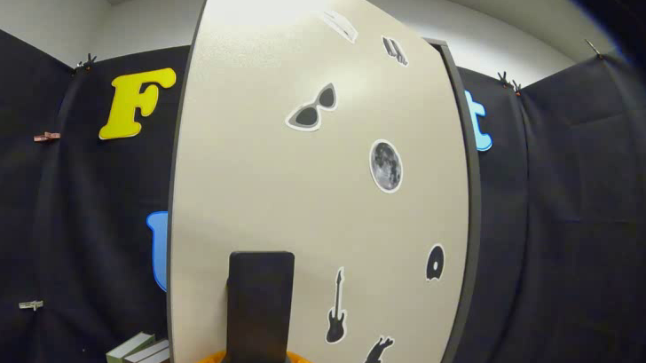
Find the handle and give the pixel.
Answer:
(260, 332)

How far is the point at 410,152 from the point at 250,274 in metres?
0.24

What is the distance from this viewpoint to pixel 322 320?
20.2 centimetres

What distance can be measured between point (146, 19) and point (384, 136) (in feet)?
4.63

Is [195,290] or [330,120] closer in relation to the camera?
[195,290]

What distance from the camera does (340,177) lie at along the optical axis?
23.5 cm

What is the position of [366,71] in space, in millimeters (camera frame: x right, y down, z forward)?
(53, -137, 292)

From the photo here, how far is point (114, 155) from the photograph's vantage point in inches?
31.32

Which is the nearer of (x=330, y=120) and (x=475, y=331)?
(x=330, y=120)

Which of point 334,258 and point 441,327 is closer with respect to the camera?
point 334,258

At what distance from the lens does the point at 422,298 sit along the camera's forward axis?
29.1 centimetres

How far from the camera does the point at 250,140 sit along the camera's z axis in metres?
0.19

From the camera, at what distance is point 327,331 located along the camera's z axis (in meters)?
0.20

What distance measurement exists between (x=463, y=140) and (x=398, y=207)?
194 millimetres

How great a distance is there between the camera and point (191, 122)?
0.16 m

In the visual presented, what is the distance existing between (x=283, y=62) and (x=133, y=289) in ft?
3.07

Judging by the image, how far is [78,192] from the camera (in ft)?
2.44

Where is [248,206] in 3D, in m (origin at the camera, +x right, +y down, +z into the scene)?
(-0.048, 0.018, 0.177)
